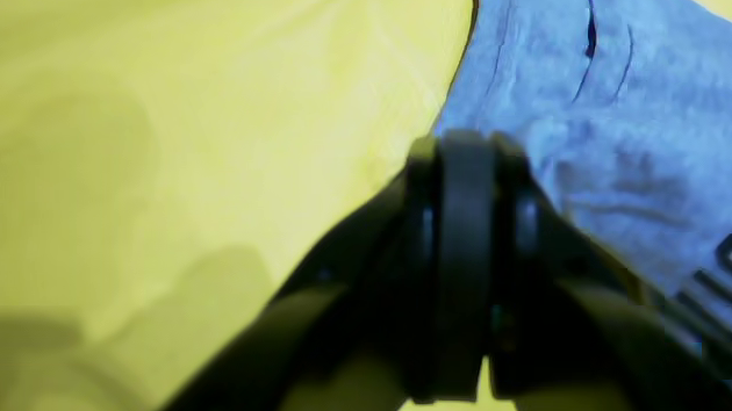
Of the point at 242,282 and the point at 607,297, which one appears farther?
the point at 242,282

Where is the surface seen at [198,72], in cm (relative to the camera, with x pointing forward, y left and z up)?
(28.6, 7.1, 5.8)

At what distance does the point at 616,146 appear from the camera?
31.9 centimetres

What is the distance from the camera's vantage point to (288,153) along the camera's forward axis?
28.2 centimetres

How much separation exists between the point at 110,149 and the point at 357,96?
10.6cm

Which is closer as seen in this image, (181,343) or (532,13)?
(181,343)

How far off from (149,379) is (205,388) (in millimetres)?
186

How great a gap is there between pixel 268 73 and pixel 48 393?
0.501 ft

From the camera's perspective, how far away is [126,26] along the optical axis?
287 mm

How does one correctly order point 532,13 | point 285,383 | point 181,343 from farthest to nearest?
point 532,13 > point 181,343 > point 285,383

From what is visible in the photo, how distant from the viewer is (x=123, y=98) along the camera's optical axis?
0.28m

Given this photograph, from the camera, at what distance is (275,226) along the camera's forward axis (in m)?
0.27

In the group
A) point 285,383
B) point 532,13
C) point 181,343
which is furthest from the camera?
point 532,13

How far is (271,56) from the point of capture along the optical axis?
0.30 m

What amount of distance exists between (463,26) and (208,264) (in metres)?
0.18

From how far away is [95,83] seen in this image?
27.5cm

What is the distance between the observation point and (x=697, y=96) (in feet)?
1.11

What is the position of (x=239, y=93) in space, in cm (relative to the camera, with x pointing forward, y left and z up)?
(28.7, 5.4, 4.9)

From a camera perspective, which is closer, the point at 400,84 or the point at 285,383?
the point at 285,383

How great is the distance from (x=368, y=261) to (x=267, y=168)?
0.20m

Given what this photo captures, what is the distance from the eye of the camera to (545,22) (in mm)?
337

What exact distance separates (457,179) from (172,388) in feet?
0.58

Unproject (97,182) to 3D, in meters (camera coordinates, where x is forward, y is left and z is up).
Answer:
(0.260, 0.102, 0.009)
